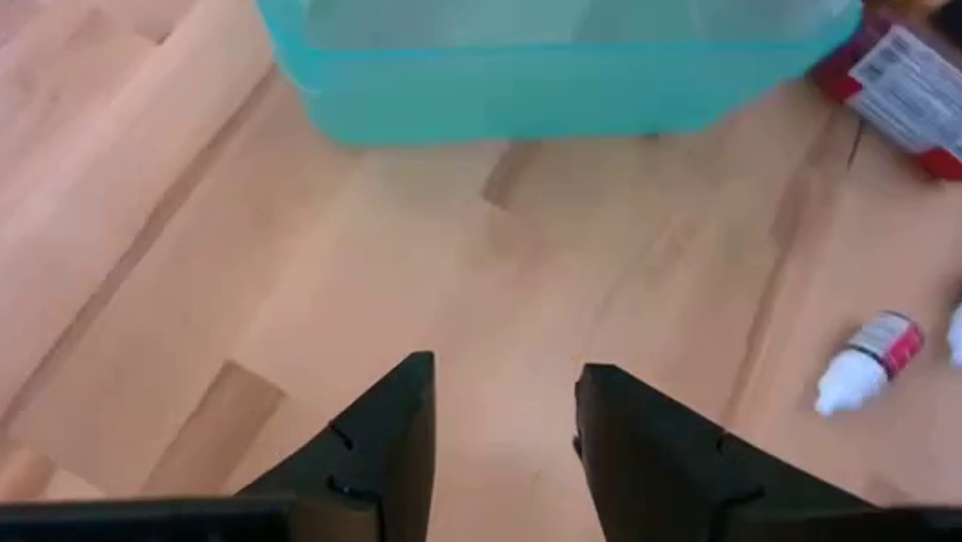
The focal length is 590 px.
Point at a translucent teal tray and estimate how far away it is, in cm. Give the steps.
Pixel: (504, 79)
Opposite edges: (275, 44), (837, 44)
Apparent size = 837 − 275 = 562 px
Real size ≈ 17.5 cm
Distance from the camera = focal length × real size ÷ apparent size = 590 × 17.5 ÷ 562 = 18.4 cm
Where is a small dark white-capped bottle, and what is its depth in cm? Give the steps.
Pixel: (884, 344)
Opposite edges: (820, 413), (909, 319)
Apparent size = √((909 − 820)² + (413 − 319)²) = 129 px
Real size ≈ 5.0 cm
Distance from the camera = focal length × real size ÷ apparent size = 590 × 5.0 ÷ 129 = 22.9 cm
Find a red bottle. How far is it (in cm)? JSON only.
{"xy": [913, 90], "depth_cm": 23.3}
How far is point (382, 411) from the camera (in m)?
0.079
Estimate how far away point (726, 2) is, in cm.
24.7
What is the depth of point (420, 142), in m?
0.225
